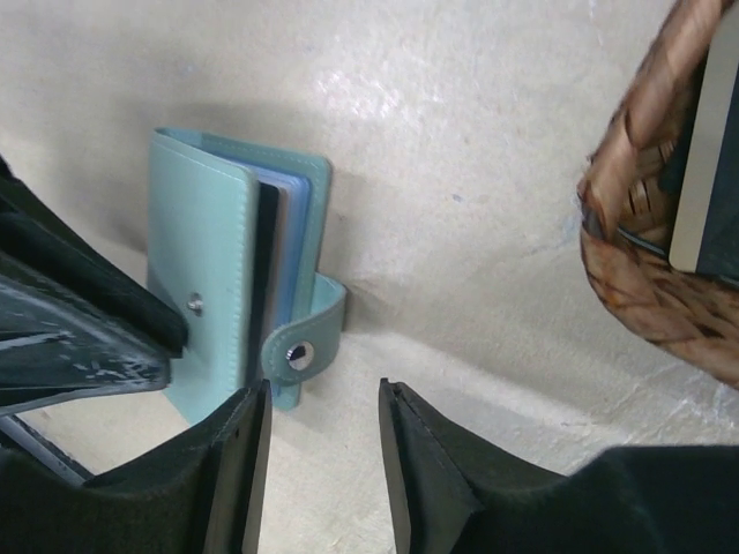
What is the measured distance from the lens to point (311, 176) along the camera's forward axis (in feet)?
0.582

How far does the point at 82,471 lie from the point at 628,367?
30.2 centimetres

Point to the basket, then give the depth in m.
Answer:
(642, 277), 0.076 m

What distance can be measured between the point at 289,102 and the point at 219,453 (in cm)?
12.9

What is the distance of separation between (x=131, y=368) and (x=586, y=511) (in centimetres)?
14.5

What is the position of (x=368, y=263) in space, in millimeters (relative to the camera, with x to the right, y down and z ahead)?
(-1, -5, 179)

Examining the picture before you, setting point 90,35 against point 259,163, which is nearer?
point 259,163

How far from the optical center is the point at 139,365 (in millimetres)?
154

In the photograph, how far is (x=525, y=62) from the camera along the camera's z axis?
144 mm

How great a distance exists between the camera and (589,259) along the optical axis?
75 mm

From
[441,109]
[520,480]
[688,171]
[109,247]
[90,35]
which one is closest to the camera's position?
[520,480]

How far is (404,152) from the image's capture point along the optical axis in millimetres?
164

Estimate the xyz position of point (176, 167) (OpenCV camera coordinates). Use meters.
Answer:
(-0.067, -0.038, 0.169)

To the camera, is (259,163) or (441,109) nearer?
(441,109)

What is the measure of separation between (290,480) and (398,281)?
0.110 metres

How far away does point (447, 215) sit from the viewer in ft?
0.537

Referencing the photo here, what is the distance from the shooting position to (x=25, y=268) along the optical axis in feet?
0.451

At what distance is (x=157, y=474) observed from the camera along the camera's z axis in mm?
76
